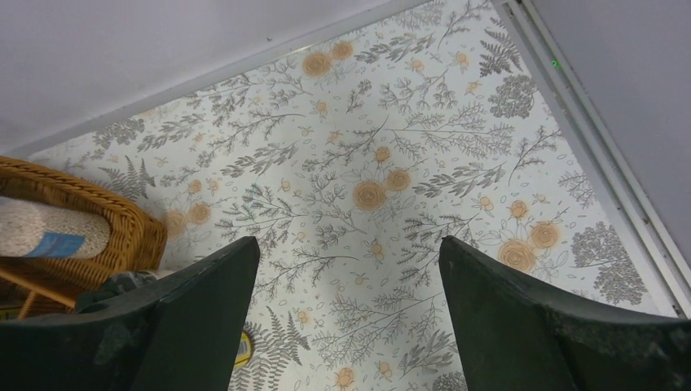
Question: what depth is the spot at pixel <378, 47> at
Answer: about 482 mm

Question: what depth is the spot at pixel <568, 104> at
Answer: about 447 mm

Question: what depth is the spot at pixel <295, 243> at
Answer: about 434 mm

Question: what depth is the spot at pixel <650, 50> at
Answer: about 360 mm

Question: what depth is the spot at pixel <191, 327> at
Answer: about 88 mm

